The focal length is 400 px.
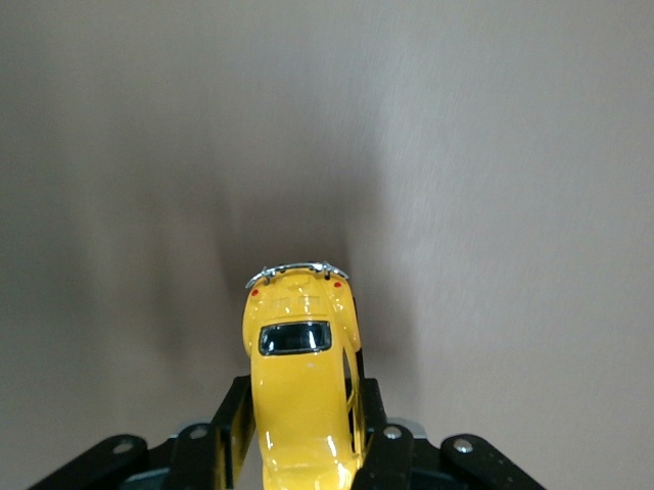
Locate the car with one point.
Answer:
(304,377)

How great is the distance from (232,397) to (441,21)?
163 mm

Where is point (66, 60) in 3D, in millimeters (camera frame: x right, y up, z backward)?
(-105, 75, -156)

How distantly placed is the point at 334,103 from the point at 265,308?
0.085m

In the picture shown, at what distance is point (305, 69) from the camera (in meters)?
0.156

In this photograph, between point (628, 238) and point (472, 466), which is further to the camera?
point (628, 238)

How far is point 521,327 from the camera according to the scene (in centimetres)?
17.3

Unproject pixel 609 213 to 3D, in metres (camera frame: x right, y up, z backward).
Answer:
(0.117, 0.015, -0.165)

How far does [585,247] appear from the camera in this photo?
0.167m

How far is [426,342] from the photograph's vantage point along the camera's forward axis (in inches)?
6.89

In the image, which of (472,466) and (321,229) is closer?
(472,466)

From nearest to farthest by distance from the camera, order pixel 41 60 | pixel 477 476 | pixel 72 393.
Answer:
pixel 477 476 < pixel 41 60 < pixel 72 393

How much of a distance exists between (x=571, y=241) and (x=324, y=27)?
135mm

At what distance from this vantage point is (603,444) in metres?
0.183

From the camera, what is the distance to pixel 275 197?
0.541 ft

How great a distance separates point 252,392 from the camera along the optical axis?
139 millimetres

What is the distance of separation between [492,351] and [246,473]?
0.127 meters

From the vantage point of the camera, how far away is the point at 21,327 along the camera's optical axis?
175 millimetres
